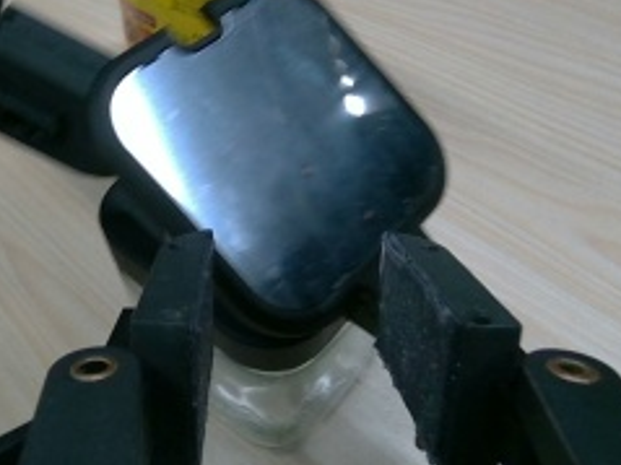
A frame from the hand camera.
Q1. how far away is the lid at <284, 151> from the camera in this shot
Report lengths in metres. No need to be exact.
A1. 0.13m.

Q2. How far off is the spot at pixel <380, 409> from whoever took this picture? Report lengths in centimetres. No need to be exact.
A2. 21cm.

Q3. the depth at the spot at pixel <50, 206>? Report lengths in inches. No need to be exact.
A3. 10in.

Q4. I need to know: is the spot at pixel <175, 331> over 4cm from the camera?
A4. Yes.

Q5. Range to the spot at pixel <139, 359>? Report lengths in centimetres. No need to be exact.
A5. 7cm.

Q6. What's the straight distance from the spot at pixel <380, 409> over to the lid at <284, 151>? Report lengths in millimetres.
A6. 116mm.

